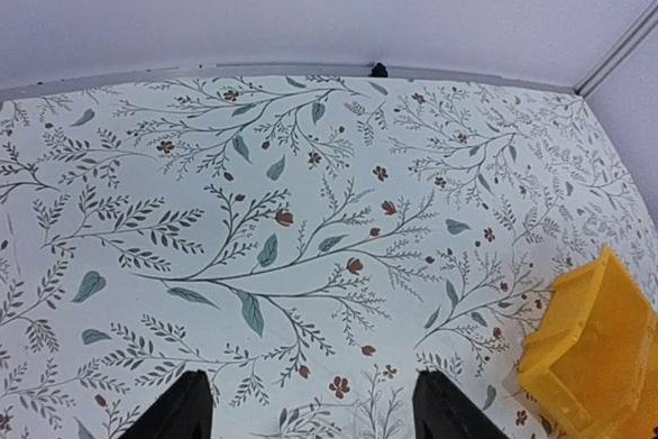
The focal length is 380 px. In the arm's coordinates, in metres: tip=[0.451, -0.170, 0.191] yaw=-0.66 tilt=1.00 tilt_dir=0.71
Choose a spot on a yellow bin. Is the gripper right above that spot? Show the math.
Yellow bin: at (596, 367)
Going straight down, the gripper lands at: (237, 392)
Error right in the picture ≈ 0.394 m
Error up in the picture ≈ -0.008 m (as if seen from straight overhead; perspective puts the point's pixel above the landing spot)
Picture right, in the arm's axes = (cos(yaw), sin(yaw)) = (cos(-0.66), sin(-0.66)) = (0.790, -0.613)
Picture up, in the arm's axes = (-sin(yaw), cos(yaw)) = (0.613, 0.790)
Move = error right × picture right + error up × picture up = 0.394 × (0.790, -0.613) + (-0.008) × (0.613, 0.790) = (0.306, -0.248) m
Goal = tip + move = (0.451, -0.170) + (0.306, -0.248) = (0.757, -0.418) m
Length of the move = √(0.306² + (-0.248)²) = 0.394 m
Lined up (within 0.02 m)? 0.394 ≥ 0.02, so no
